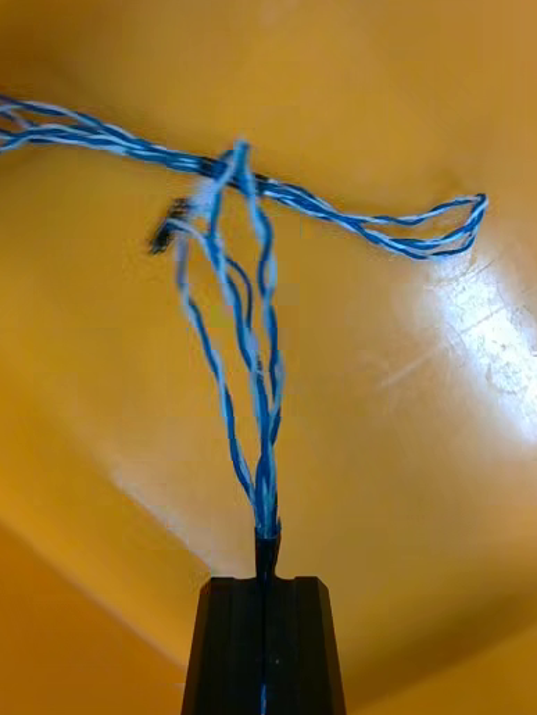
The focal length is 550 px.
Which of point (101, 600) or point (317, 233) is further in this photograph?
point (101, 600)

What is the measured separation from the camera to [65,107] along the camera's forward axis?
14.1 cm

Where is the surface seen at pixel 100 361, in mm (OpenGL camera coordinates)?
(-54, -1, -176)

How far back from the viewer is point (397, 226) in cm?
16.1

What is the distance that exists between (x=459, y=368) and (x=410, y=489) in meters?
0.052

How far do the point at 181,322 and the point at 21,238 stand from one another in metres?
0.053

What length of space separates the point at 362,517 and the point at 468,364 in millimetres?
72

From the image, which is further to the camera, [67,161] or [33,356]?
[33,356]

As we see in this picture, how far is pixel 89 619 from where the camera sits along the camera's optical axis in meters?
0.218

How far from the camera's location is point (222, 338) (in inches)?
6.87

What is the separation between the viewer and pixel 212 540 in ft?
0.701

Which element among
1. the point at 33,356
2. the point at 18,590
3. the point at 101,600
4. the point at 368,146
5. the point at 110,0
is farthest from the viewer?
the point at 101,600

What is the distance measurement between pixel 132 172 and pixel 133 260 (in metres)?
0.026

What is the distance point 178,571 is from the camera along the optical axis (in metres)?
0.220

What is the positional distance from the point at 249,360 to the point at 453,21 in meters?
0.110

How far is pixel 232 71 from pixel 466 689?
0.847 ft

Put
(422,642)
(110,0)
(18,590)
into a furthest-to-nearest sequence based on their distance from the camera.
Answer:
(422,642) → (18,590) → (110,0)

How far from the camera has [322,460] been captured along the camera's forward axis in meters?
0.199

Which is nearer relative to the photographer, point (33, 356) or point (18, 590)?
point (33, 356)

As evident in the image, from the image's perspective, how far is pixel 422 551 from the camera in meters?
0.222

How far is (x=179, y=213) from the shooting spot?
15.6 cm

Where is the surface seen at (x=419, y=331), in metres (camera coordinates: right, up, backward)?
(0.049, 0.009, -0.178)

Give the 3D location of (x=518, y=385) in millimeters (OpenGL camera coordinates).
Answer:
(86, -9, -189)
